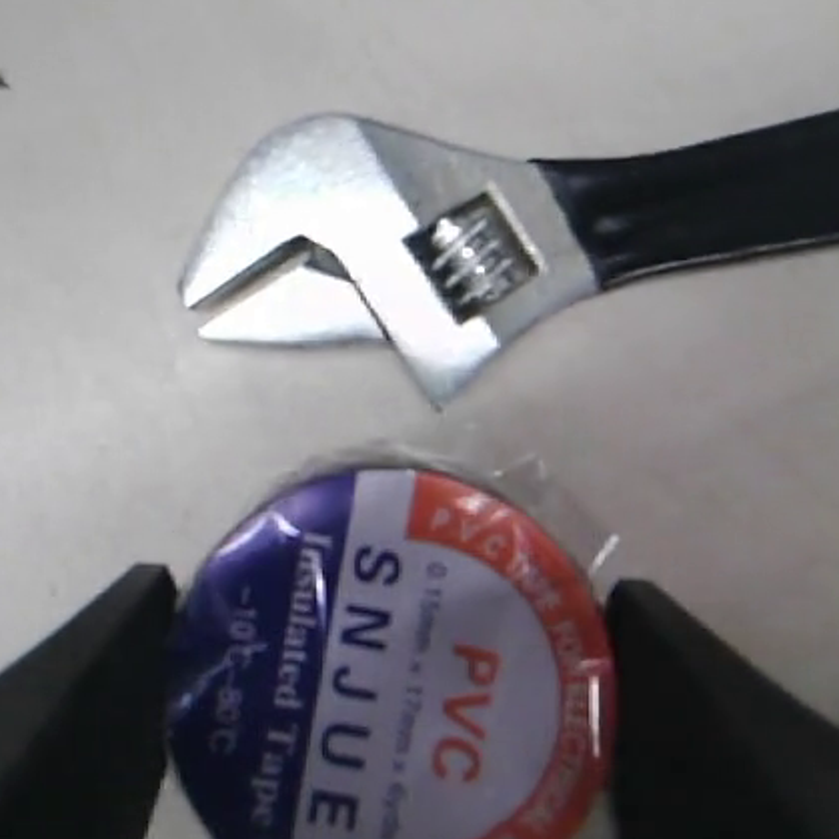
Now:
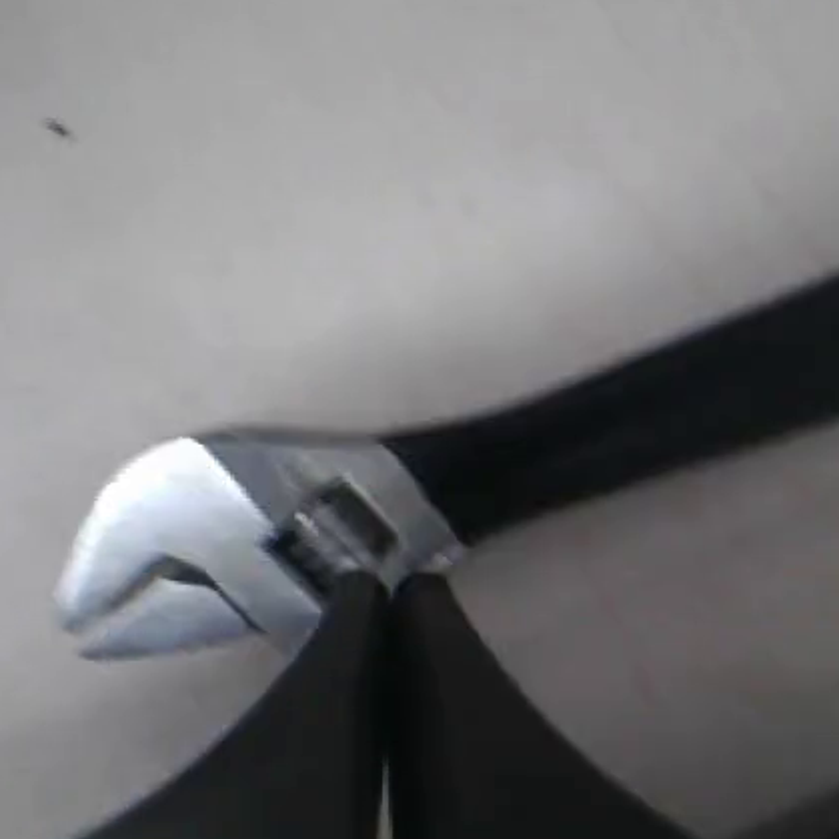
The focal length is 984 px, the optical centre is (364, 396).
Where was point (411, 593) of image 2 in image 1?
on the gripper
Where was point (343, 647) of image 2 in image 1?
on the gripper
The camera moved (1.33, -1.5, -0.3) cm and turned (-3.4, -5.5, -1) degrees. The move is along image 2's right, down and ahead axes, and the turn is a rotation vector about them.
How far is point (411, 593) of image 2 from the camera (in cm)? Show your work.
In image 1: it moves with the camera, so can't triangulate
Depth by eye ≈ 10.8 cm
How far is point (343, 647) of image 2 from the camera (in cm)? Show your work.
In image 1: it moves with the camera, so can't triangulate
Depth by eye ≈ 9.4 cm
